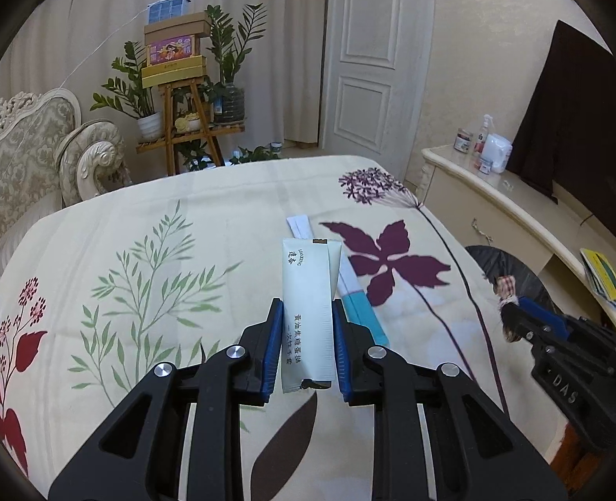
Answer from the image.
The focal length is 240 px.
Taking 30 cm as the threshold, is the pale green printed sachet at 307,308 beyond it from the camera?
No.
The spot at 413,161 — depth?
Its depth is about 144 cm.
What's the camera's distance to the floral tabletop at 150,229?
I'd say 25 cm.
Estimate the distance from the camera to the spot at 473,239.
Roughly 81 cm from the viewpoint.
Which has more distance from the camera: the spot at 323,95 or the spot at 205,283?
The spot at 323,95 lies farther out.
